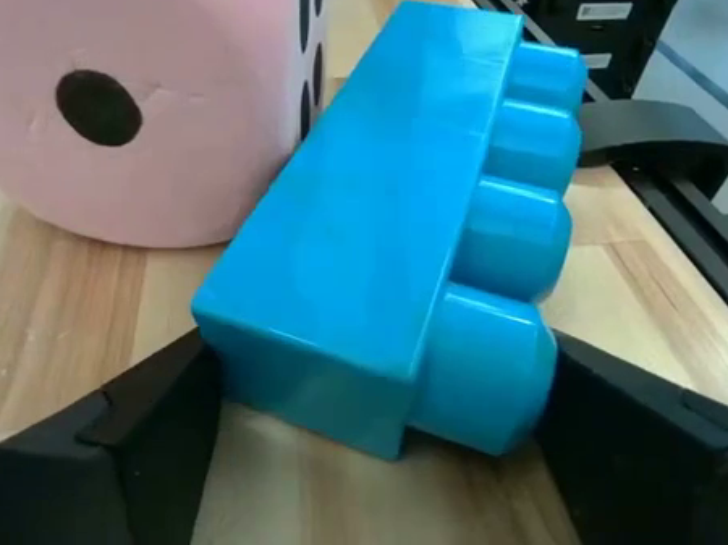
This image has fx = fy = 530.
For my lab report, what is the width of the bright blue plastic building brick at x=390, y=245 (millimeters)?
~59 millimeters.
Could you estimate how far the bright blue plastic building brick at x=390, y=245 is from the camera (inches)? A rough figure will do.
~4 inches.
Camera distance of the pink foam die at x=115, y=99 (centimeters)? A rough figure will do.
~10 centimeters.
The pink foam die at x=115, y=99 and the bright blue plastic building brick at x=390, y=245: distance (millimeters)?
~59 millimeters.
